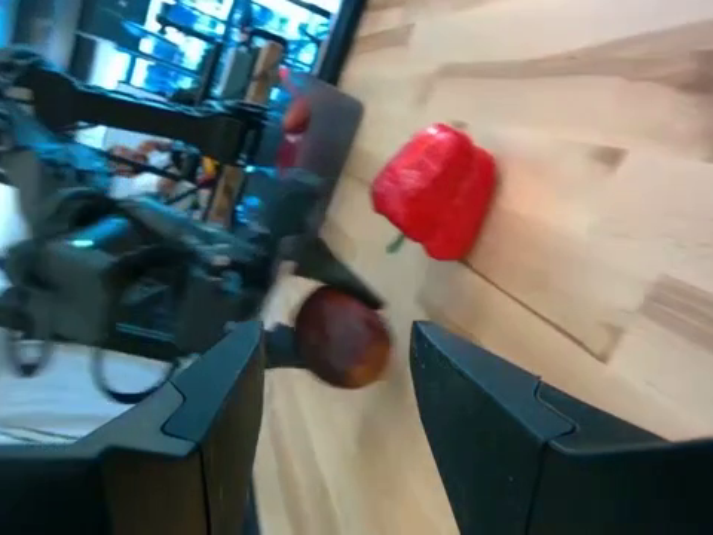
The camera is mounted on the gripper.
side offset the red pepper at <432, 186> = right by 6.5 centimeters
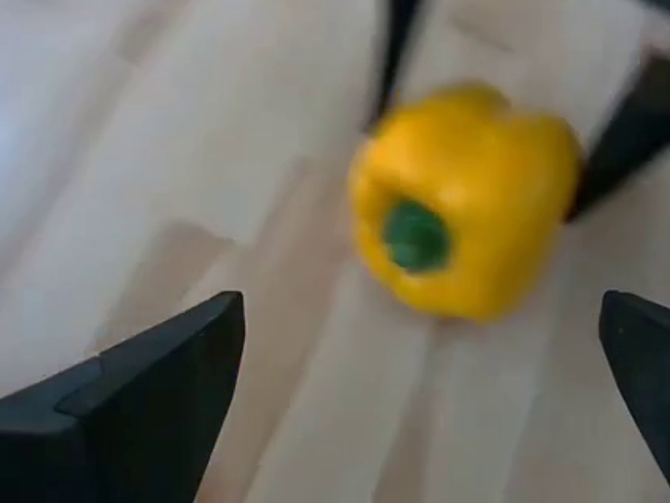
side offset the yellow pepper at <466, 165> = right by 2.0 centimeters
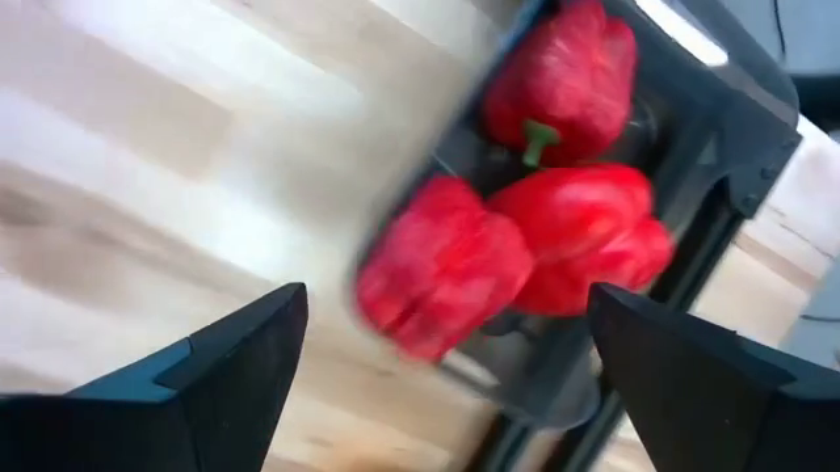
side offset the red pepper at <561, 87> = right by 5.4 centimeters
